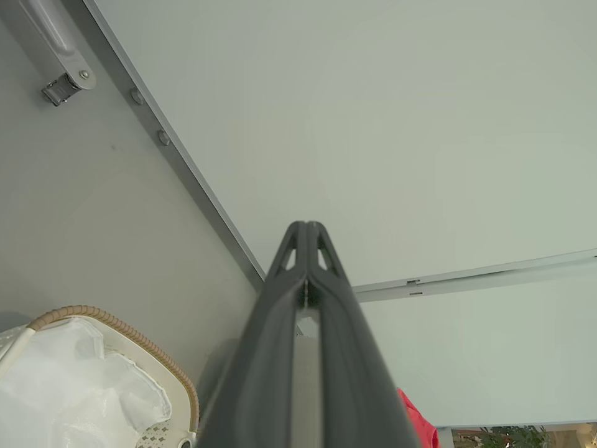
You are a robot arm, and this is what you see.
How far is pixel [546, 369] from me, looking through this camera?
Around 0.959 metres.
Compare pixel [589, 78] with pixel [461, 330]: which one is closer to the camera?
Pixel [589, 78].
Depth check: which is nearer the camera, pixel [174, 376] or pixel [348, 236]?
Pixel [174, 376].
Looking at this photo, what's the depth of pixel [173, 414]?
Maybe 0.443 metres.
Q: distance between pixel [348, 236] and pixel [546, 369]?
0.860 metres
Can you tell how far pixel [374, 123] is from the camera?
Somewhere near 0.604 metres.
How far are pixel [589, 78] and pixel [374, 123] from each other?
Estimated: 0.360 metres.
